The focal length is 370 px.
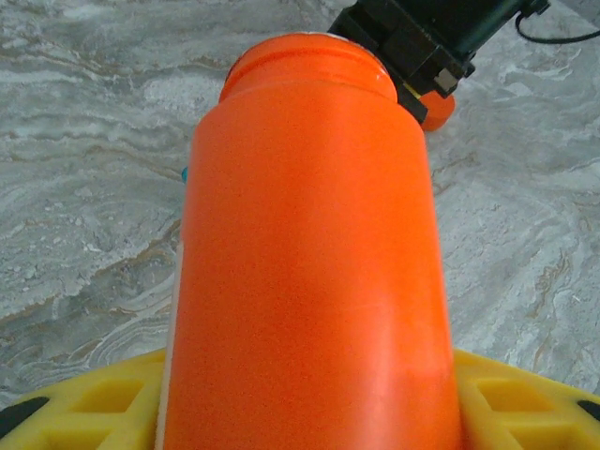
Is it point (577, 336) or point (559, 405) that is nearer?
point (559, 405)

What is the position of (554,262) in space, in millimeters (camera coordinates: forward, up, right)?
(295, -30, 202)

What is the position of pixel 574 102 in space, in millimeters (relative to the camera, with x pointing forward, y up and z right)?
(402, 136, 298)

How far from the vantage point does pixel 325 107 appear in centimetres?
6.4

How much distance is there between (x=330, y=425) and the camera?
0.162ft

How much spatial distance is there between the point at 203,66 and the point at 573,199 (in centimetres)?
34.9

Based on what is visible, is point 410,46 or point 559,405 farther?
point 410,46

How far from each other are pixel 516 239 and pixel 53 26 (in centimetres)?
40.8

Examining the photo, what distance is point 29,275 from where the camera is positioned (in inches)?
8.14

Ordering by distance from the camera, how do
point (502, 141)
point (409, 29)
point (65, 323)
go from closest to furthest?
point (409, 29) < point (65, 323) < point (502, 141)

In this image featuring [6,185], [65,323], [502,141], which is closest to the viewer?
[65,323]

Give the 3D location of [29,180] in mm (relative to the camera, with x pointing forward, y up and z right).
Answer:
(231, 29, -174)

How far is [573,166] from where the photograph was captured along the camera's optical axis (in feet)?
1.159

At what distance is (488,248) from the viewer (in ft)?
0.940

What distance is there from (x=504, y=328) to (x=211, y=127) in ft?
0.865

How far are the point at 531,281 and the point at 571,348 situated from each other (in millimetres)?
52

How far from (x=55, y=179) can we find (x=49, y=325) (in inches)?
3.72

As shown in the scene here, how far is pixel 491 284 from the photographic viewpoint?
27.3cm

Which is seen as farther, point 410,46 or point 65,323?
point 65,323

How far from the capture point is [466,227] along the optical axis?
29.1cm

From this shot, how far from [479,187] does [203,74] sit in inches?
9.86

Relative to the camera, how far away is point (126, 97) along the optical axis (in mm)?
275

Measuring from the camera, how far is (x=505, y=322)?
261mm
